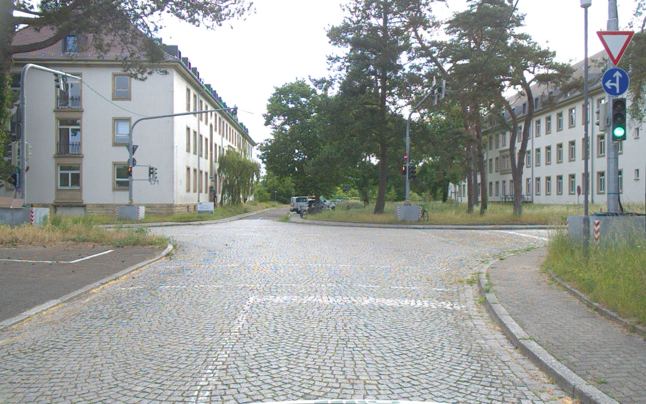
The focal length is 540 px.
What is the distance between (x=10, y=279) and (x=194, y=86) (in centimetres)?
4384

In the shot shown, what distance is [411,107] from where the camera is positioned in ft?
114

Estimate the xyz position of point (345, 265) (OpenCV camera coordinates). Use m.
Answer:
(0.39, 1.47, 12.47)

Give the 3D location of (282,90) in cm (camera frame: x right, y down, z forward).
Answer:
(-456, -1027, 5398)

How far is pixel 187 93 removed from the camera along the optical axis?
49.9m

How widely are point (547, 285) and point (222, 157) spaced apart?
56186mm

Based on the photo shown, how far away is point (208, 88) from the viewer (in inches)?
2541

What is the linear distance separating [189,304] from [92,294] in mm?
2430

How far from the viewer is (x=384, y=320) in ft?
22.9

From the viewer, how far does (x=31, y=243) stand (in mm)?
16078

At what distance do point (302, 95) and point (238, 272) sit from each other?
4470 centimetres

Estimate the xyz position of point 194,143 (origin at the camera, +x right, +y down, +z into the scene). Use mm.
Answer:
(-13012, -5087, 52782)

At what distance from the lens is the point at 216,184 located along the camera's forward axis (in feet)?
213

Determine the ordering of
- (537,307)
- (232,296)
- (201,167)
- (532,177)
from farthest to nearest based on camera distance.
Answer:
(532,177) > (201,167) > (232,296) > (537,307)

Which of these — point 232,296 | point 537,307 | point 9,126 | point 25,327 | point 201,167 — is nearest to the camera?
point 25,327

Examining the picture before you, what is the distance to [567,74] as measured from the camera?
102 ft

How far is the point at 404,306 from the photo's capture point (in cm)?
794

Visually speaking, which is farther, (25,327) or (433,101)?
(433,101)

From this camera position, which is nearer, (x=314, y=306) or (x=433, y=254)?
(x=314, y=306)

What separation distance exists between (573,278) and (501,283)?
3.85ft

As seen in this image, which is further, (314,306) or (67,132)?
(67,132)

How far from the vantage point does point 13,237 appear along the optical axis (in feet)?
53.6

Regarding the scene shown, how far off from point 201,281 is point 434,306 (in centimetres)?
442
